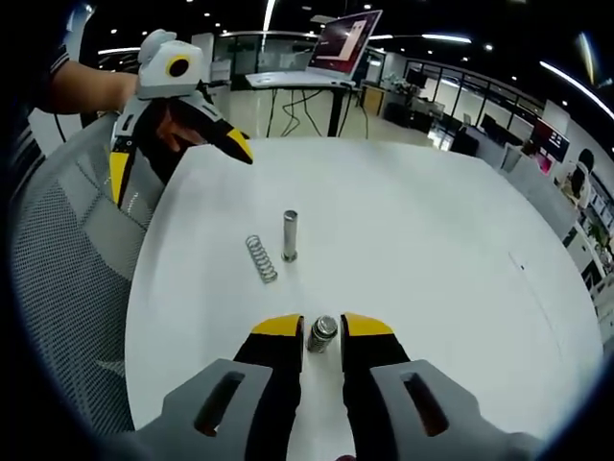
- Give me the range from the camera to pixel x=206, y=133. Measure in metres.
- 0.195 m.
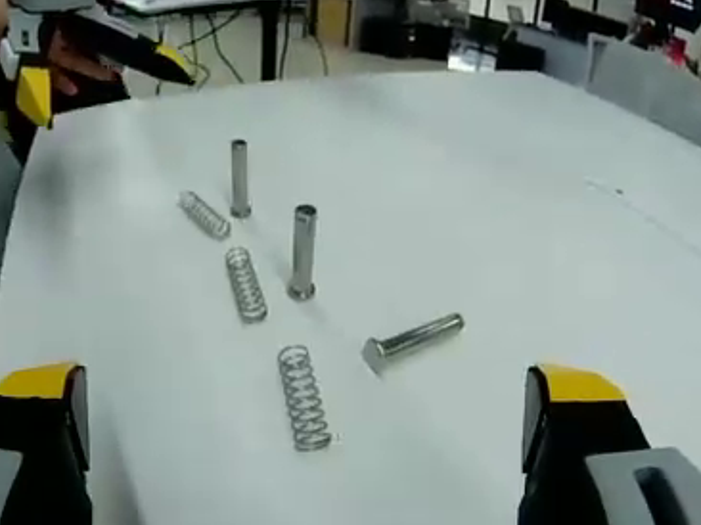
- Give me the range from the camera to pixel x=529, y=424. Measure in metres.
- 0.084 m.
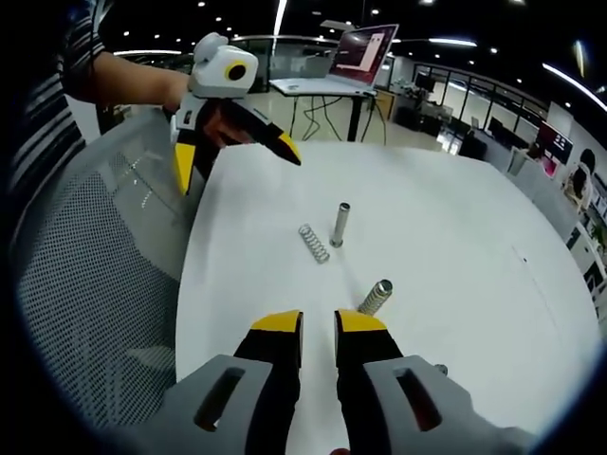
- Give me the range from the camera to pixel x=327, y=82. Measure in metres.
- 0.551 m.
